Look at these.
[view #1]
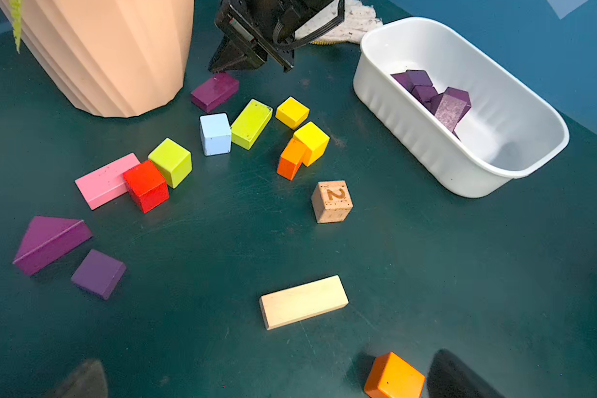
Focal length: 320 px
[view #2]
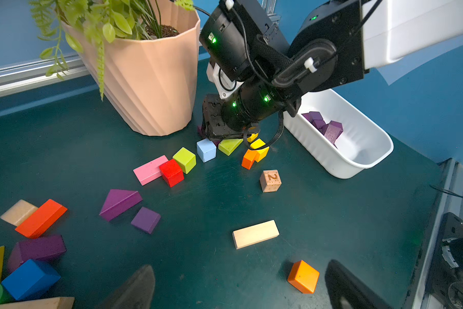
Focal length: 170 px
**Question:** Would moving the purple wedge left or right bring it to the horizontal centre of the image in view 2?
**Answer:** right

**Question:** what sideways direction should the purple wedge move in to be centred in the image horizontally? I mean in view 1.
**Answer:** right

